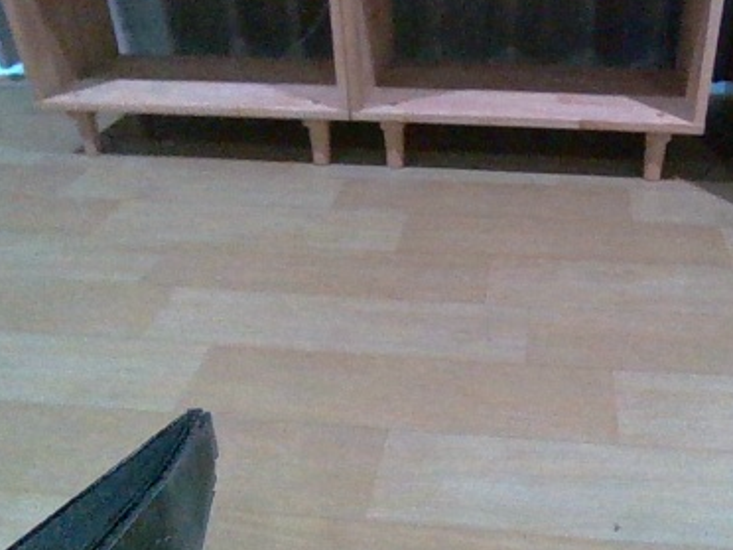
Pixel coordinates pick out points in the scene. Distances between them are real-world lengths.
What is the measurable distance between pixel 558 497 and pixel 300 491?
0.252 meters

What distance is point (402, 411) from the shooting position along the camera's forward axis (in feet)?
2.850

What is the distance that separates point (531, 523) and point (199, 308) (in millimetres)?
533

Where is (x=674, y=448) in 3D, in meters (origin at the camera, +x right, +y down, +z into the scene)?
(0.321, 0.182, 0.786)

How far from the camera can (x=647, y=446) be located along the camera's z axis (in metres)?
0.792

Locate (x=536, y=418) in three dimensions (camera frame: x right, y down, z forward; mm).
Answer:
(185, 157, 839)

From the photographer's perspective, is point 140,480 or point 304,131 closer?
point 140,480

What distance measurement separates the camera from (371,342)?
972mm

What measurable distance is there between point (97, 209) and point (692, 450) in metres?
0.978

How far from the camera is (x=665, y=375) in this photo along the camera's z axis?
87.7 cm

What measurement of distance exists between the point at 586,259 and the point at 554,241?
2.43 inches

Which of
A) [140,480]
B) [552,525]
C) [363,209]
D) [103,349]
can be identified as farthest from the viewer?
[363,209]

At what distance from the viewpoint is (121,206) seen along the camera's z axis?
4.352ft

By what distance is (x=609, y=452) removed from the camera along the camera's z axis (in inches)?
31.19

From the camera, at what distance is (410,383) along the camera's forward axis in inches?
35.59

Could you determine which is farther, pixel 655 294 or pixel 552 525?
pixel 655 294

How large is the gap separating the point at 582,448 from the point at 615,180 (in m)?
0.631

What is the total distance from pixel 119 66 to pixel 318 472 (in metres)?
1.134

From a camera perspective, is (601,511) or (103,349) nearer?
(601,511)

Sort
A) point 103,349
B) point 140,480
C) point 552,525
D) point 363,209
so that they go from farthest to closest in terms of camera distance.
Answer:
point 363,209, point 103,349, point 552,525, point 140,480

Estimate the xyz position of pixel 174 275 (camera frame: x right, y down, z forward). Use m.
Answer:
(-0.264, 0.000, 1.136)

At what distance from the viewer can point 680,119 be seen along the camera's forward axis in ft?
4.104

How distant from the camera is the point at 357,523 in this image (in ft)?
2.437
